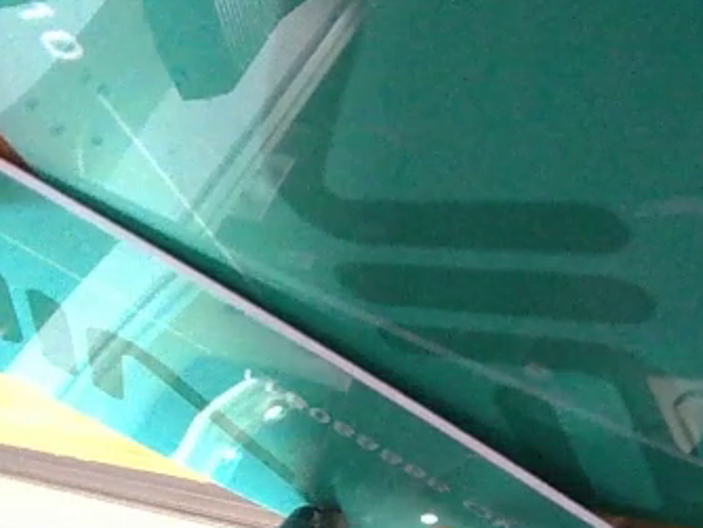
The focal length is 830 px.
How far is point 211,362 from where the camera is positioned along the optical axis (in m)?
0.073

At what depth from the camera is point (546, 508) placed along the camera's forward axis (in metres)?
0.065

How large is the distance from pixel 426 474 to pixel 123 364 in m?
0.032

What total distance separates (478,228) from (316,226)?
1.1 cm

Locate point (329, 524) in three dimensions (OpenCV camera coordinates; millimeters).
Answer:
(-2, 27, 85)

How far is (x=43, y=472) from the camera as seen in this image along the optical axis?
0.641ft

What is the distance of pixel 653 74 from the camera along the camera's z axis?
3.1 cm

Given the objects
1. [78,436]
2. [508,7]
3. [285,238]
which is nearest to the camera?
[508,7]

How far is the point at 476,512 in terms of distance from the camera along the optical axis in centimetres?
7.2

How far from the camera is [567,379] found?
0.053m

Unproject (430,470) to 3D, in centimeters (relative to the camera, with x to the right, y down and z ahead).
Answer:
(0.7, 1.7, 7.0)

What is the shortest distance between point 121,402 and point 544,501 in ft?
0.162

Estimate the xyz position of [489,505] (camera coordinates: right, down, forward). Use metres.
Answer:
(0.012, 0.021, 0.070)

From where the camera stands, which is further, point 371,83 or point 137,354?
point 137,354

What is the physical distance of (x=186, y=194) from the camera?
5.5 centimetres

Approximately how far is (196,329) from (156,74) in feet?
0.090

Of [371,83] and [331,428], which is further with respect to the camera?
[331,428]

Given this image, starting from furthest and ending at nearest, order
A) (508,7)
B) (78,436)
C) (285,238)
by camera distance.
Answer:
1. (78,436)
2. (285,238)
3. (508,7)

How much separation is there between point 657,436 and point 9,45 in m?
0.047

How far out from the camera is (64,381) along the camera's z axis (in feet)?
0.314

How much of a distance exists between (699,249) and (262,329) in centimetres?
3.5

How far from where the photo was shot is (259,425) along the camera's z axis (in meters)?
0.079
